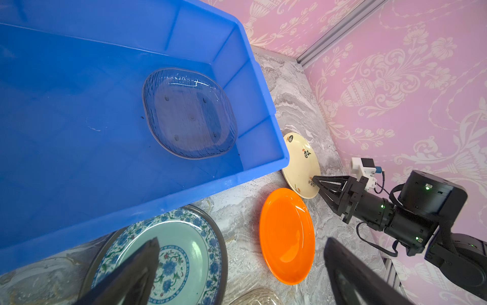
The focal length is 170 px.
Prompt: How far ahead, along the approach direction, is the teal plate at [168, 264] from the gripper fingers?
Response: 2.4 inches.

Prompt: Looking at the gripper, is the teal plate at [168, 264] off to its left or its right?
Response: Left.

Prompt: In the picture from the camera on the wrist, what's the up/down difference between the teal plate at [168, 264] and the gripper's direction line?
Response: Down: 4.6 inches.

